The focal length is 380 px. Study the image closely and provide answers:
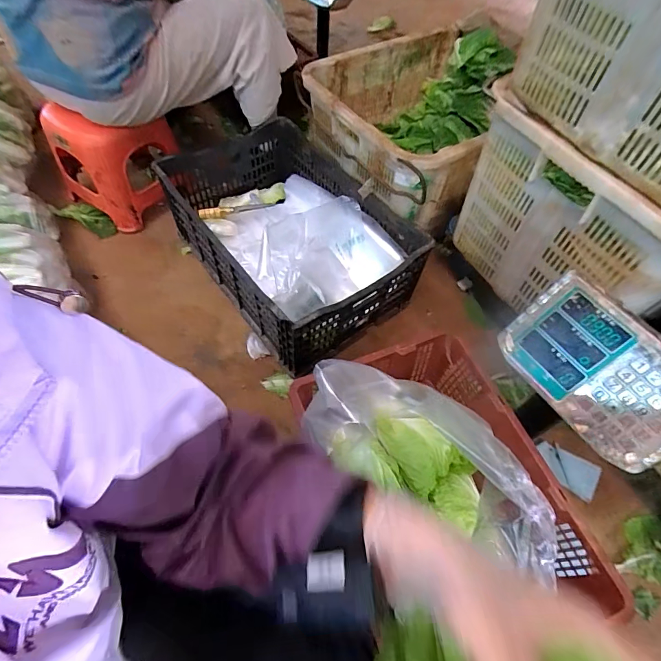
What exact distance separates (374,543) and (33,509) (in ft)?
0.61

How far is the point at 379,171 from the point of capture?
2.859 ft

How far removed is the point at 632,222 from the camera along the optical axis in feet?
1.81

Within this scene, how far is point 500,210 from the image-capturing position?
767 millimetres

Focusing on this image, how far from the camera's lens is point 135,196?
105.3 centimetres

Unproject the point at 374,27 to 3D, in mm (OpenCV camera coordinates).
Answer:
(229, -1564, 1983)

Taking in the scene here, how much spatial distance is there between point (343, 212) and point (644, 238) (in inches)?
23.19

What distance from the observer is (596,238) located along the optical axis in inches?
23.86

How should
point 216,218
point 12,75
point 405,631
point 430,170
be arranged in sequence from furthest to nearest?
point 12,75 → point 216,218 → point 430,170 → point 405,631

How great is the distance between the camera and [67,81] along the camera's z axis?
0.85m

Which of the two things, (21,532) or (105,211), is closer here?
(21,532)

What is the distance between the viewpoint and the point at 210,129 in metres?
1.44

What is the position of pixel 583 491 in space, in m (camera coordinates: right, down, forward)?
(0.520, 0.331, 0.790)

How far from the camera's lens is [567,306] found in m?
0.55

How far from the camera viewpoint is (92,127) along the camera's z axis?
0.97 m

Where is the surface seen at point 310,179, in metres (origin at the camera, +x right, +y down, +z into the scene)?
(-0.058, -0.429, 1.095)

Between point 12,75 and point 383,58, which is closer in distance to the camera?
point 383,58

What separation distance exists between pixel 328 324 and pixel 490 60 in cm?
89.9

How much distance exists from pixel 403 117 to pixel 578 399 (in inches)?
41.65

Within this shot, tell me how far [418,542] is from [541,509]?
0.948ft

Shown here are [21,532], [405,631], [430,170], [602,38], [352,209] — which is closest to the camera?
[21,532]

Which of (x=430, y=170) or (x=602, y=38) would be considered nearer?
(x=602, y=38)

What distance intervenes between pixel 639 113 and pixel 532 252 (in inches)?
10.71
